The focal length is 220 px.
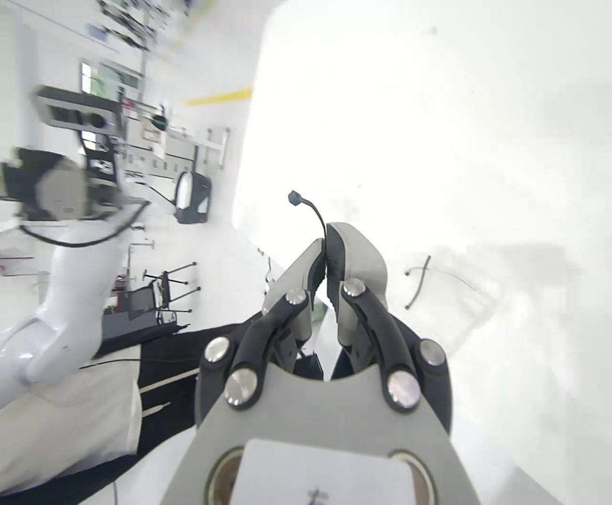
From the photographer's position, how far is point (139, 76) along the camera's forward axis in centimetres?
467.8

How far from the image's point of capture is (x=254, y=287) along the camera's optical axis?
1938mm

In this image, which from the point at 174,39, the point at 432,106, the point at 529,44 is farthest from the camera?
the point at 174,39

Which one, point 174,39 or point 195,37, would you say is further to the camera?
point 174,39

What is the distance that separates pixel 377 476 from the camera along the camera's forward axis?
4.3cm

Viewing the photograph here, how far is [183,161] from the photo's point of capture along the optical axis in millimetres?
3113

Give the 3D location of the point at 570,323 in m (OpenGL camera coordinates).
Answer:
(0.202, -0.072, -0.175)

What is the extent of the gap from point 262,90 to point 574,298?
0.696m

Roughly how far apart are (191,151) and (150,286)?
6.945 feet

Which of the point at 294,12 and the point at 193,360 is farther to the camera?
the point at 193,360

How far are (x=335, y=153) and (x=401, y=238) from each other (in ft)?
0.632

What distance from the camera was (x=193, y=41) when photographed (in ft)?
11.097

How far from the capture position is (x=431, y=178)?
257 mm

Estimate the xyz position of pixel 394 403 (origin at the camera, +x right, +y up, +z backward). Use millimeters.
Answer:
(17, -41, -52)

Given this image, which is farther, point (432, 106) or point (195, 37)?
point (195, 37)

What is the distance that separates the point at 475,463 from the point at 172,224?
15.566 ft

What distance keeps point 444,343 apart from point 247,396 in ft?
0.834

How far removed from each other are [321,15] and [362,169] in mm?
330

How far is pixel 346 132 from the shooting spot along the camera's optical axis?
35.7 centimetres

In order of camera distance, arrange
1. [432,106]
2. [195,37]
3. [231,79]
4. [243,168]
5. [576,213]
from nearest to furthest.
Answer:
1. [576,213]
2. [432,106]
3. [243,168]
4. [231,79]
5. [195,37]

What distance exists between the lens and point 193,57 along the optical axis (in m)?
3.341

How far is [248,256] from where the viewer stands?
2032 mm

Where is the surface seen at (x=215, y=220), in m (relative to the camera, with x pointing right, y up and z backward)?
(-1.359, 0.193, -2.657)
